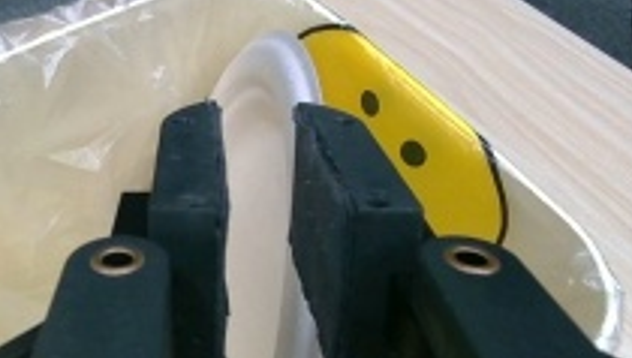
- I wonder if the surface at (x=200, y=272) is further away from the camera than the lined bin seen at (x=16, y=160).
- no
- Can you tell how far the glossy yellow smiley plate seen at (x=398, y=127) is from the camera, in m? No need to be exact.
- Somewhere near 0.20 m.
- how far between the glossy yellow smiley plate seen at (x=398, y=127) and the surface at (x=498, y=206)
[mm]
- That's roughly 35 mm.
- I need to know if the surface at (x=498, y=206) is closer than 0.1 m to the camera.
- no
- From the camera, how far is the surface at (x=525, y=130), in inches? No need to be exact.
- 16 in from the camera.
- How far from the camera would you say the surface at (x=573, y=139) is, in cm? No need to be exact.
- Around 40 cm.
